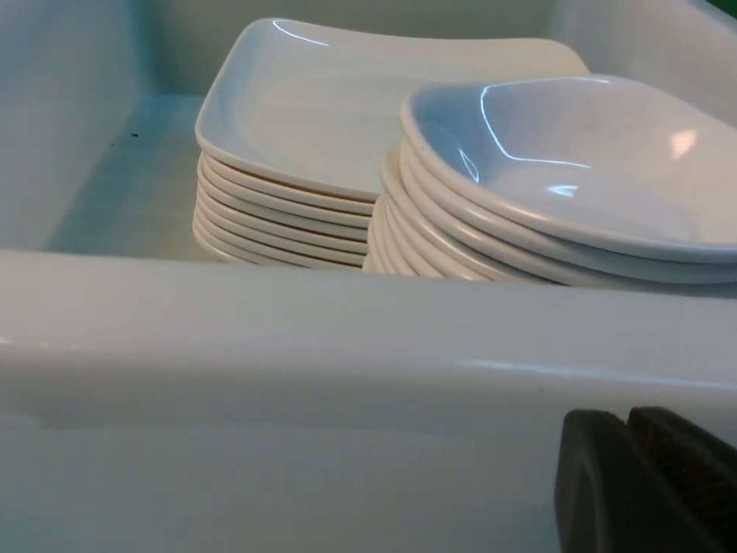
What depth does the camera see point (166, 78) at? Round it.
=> 57 centimeters
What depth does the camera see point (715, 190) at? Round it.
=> 24 centimeters
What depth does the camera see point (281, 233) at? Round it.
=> 33 centimeters
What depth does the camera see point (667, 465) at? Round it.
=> 9 centimeters
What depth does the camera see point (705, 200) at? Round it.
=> 24 centimeters
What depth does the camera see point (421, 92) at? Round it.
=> 24 centimeters
